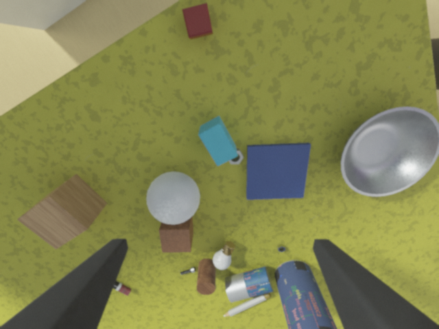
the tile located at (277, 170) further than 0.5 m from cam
No
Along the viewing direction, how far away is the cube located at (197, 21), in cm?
18.8 cm
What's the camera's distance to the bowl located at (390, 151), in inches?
10.1 in
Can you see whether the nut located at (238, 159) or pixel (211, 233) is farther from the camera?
Pixel (211, 233)
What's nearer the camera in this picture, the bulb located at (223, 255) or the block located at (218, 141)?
The block
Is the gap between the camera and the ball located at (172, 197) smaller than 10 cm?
No
